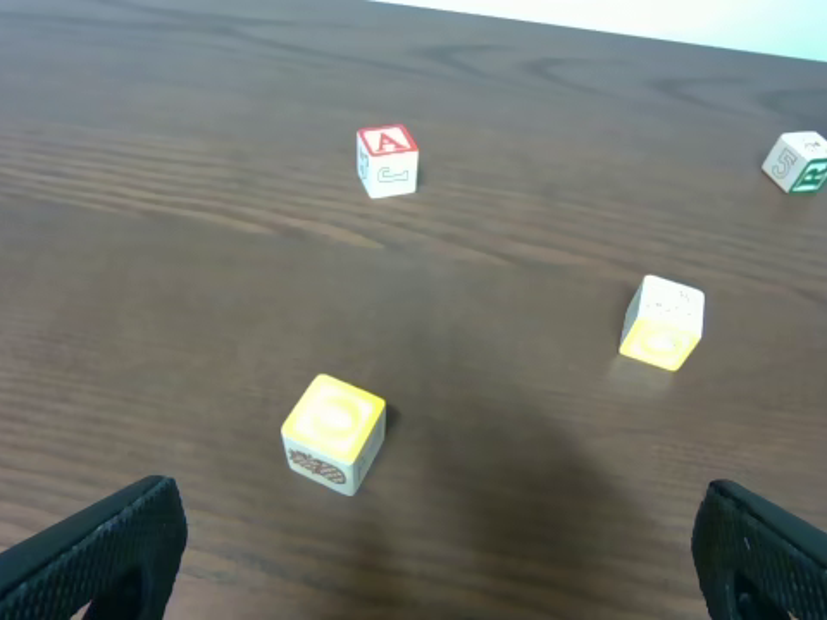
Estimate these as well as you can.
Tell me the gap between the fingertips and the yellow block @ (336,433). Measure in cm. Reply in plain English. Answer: The separation between the fingertips and the yellow block @ (336,433) measures 11.4 cm.
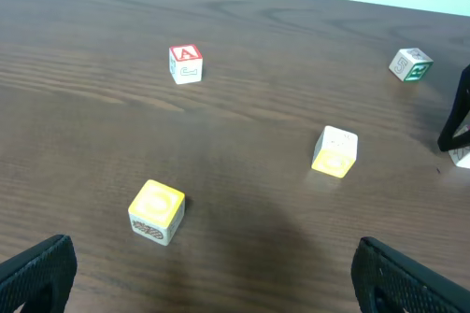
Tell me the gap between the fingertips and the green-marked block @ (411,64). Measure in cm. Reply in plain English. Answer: The separation between the fingertips and the green-marked block @ (411,64) measures 39.0 cm.
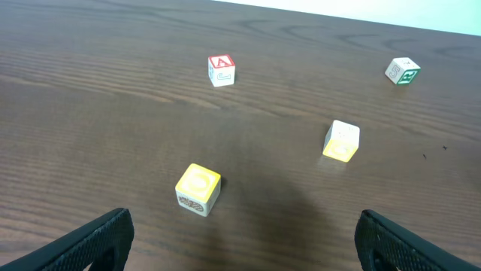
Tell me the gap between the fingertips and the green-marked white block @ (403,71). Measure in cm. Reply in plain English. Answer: The separation between the fingertips and the green-marked white block @ (403,71) measures 39.0 cm.
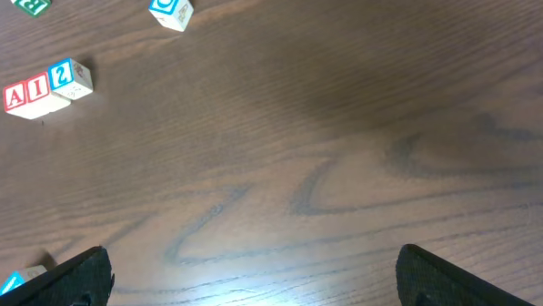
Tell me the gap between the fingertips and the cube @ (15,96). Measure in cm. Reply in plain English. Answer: The separation between the fingertips and the cube @ (15,96) measures 35.5 cm.
